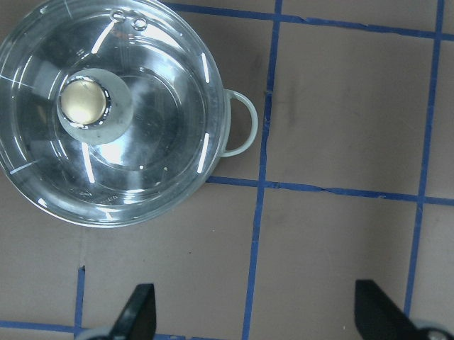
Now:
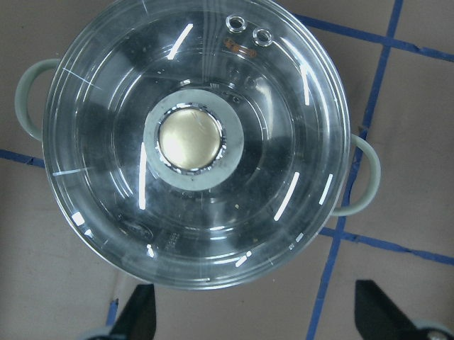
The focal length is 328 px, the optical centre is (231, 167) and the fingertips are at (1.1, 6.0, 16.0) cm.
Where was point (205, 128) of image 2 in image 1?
[92, 92]
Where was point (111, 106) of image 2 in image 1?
[50, 97]
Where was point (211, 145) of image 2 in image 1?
[100, 104]
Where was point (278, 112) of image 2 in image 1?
[182, 83]
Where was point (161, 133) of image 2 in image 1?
[61, 101]
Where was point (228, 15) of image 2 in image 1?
[110, 11]
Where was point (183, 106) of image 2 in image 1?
[74, 79]
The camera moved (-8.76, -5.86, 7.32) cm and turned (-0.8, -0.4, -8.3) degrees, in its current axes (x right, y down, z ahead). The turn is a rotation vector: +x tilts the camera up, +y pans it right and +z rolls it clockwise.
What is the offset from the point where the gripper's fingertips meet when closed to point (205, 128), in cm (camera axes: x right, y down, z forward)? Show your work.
In image 1: (92, 92)
Lens distortion: small
Without the rotation = (92, 92) rotated by (0.8, 0.4, 8.3) degrees = (107, 68)
Shift in x = 107 - 205 = -98 px
Pixels from centre = 107 - 231 = -124 px
Depth = (focal length · move right - pixels from centre · move ahead) / shift = (328 · (-8.76) - (-124) · 7.32) / (-98) = (-2873.28 - (-907.68)) / (-98) = -1965.6 / (-98) = 20.1 cm
Right of the camera = (x - centre x) · depth / focal length = (205 - 231) · 20.1 / 328 = -1.6 cm
Down from the camera = (y - centre y) · depth / focal length = (128 - 167) · 20.1 / 328 = -2.4 cm
Offset = (right, down, depth) - fingertips = (-1.6, -2.4, 20.1) - (1.1, 6.0, 16.0) = (-2.7, -8.4, 4.1) cm
Is that point where the fingertips would close? no
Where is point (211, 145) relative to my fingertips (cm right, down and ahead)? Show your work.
In image 1: (100, 104)
Lens distortion: small
Without the rotation = (100, 104) rotated by (0.8, 0.4, 8.3) degrees = (113, 81)
Shift in x = 113 - 211 = -98 px
Pixels from centre = 113 - 231 = -118 px
Depth = (focal length · move right - pixels from centre · move ahead) / shift = (328 · (-8.76) - (-118) · 7.32) / (-98) = (-2873.28 - (-863.76)) / (-98) = -2009.52 / (-98) = 20.5 cm
Right of the camera = (x - centre x) · depth / focal length = (211 - 231) · 20.5 / 328 = -1.2 cm
Down from the camera = (y - centre y) · depth / focal length = (145 - 167) · 20.5 / 328 = -1.4 cm
Offset = (right, down, depth) - fingertips = (-1.2, -1.4, 20.5) - (1.1, 6.0, 16.0) = (-2.3, -7.4, 4.5) cm
Is that point where the fingertips would close? no
